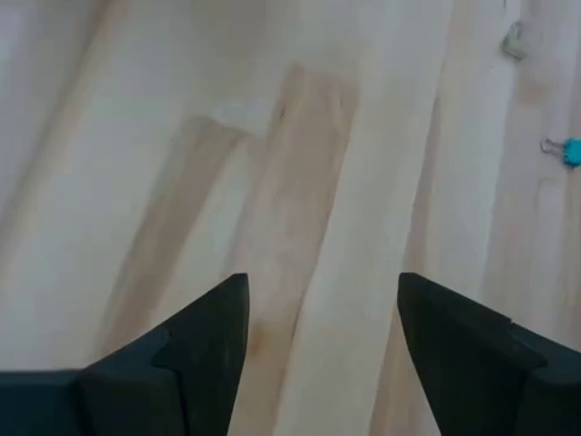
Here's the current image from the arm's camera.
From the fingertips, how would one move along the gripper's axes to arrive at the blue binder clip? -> Right by 158 mm, up by 16 mm and forward by 139 mm.
